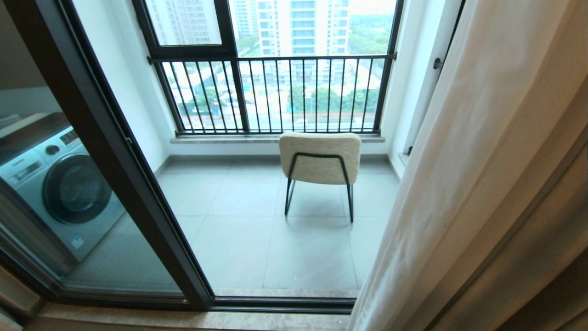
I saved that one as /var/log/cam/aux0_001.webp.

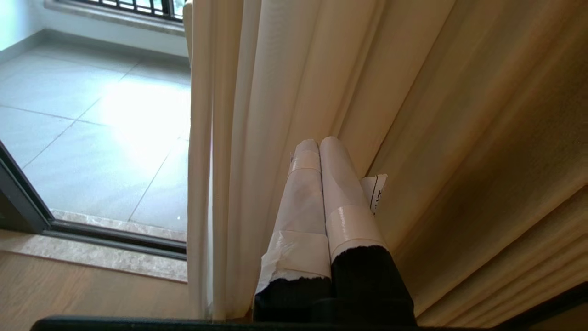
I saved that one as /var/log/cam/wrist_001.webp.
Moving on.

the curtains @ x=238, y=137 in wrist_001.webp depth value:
0.53 m
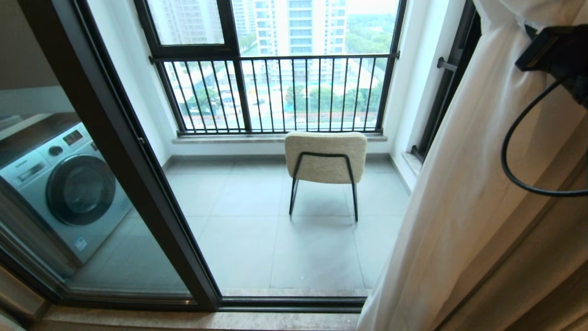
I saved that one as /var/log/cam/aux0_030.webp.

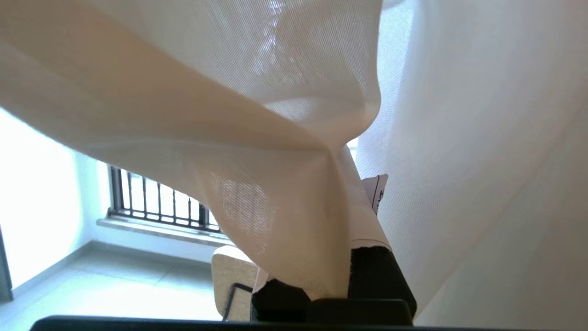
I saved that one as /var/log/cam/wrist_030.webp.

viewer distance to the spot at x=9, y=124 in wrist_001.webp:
1.60 m
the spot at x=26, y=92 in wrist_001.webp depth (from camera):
1.79 m
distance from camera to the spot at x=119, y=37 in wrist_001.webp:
2.21 m
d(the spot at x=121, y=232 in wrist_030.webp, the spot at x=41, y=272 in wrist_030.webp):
0.52 m
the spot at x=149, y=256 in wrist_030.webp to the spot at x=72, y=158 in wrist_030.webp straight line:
0.92 m
